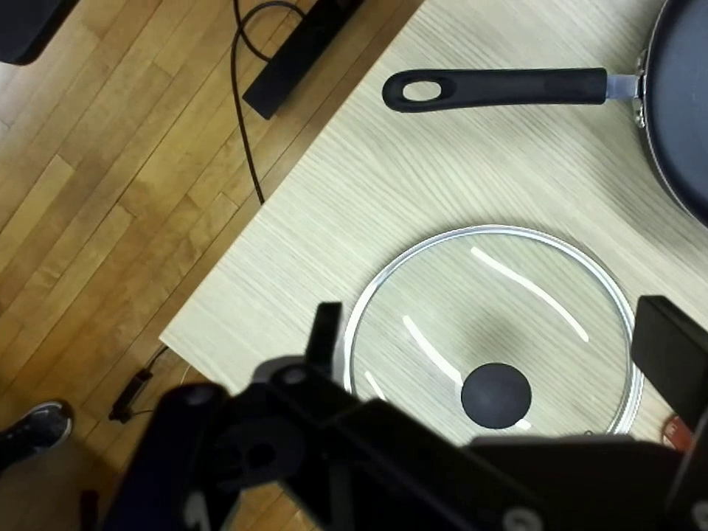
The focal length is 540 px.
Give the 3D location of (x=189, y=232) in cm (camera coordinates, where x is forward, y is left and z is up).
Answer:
(138.7, 41.1, 8.2)

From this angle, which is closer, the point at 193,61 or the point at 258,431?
the point at 258,431

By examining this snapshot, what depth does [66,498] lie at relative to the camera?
159.9 cm

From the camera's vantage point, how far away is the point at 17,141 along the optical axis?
137.7cm

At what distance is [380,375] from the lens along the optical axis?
1.723ft

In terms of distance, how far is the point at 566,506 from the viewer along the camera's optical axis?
82 millimetres

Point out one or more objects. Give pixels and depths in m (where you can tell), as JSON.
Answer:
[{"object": "lid", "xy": [493, 329], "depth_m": 0.503}, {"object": "can", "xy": [675, 434]}]

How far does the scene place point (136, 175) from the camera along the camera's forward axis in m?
1.363

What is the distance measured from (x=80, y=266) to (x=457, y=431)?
3.977 ft

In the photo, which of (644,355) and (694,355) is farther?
(644,355)

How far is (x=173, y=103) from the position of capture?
131.6cm

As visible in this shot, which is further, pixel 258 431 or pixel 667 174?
pixel 667 174

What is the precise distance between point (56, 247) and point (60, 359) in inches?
11.94

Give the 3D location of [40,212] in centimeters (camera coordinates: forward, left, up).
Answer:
(140.6, 77.9, 13.4)

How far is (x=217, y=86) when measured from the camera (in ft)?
4.256

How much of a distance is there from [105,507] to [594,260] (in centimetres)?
157.1

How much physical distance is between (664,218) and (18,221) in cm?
146.5

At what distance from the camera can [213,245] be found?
139.3cm
